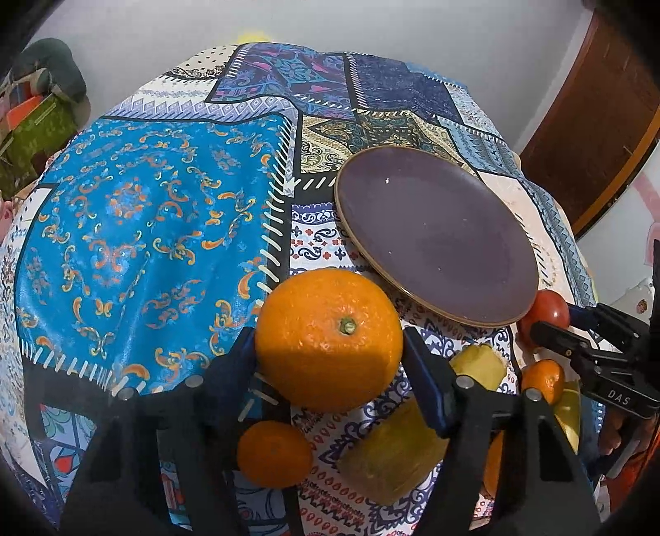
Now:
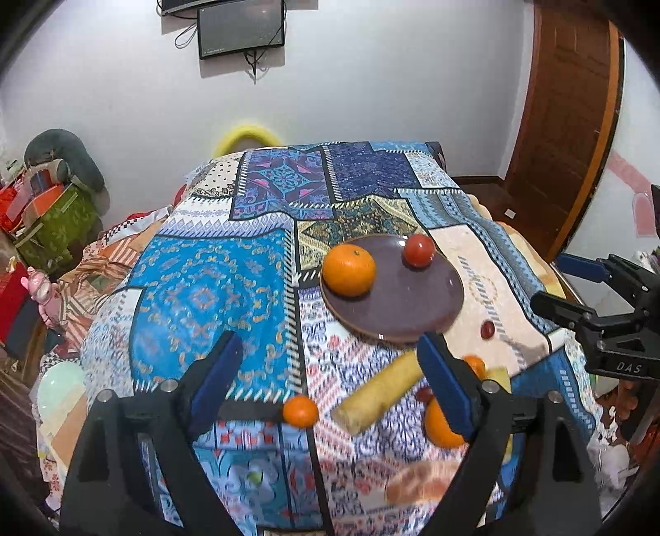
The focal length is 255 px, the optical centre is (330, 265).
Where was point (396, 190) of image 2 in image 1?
[435, 116]
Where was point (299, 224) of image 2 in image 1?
[306, 118]
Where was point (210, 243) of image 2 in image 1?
[168, 126]
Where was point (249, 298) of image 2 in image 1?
[203, 207]
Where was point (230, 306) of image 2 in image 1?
[164, 215]
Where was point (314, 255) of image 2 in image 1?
[324, 156]
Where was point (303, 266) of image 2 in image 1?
[306, 169]
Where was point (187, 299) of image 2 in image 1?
[103, 200]
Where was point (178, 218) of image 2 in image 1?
[137, 97]
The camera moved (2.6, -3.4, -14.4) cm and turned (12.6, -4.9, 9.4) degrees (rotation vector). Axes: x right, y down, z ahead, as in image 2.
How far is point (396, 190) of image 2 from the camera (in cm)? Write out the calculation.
In image 1: (435, 116)
Lens distortion: too large to triangulate
Depth ≈ 52.2 cm
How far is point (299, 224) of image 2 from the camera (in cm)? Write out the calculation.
In image 1: (306, 118)
Lens distortion: too large to triangulate
Depth ≈ 43.7 cm
